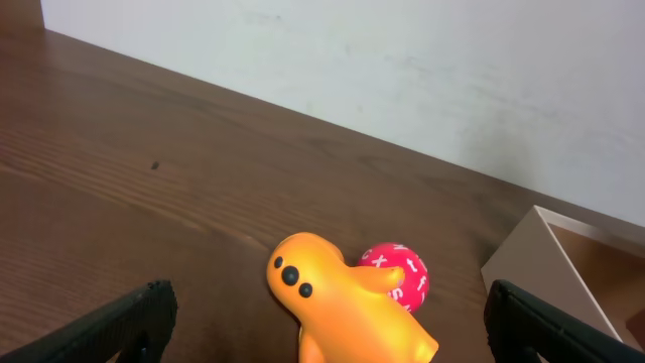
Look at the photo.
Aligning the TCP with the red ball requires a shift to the right.
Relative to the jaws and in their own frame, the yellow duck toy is 2.3cm right, 11.0cm down and 8.1cm forward.
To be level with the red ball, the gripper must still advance 15.0cm.
